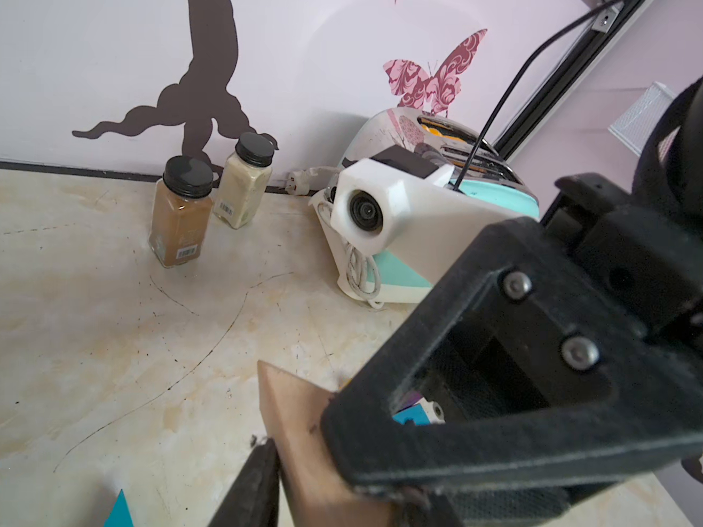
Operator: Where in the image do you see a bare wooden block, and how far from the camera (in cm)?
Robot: x=302, y=416, 8.0 centimeters
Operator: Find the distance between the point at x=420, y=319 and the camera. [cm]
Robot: ~9.3 centimeters.
